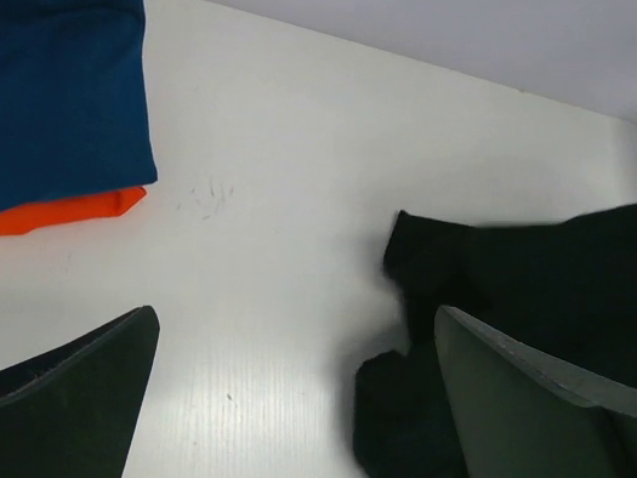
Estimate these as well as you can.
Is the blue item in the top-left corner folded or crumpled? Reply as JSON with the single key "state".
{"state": "folded"}
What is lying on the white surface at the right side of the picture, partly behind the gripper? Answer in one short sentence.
It is a piece of black cloth.
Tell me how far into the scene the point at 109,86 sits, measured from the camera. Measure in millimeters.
about 385 mm
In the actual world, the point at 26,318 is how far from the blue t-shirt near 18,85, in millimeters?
about 191 mm
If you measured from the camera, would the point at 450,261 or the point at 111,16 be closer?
the point at 111,16
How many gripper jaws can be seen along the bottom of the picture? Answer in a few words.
Two gripper jaws.
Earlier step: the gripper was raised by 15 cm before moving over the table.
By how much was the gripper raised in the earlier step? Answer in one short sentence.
The gripper was raised by 15 cm.
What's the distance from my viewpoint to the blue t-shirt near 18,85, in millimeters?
about 344 mm
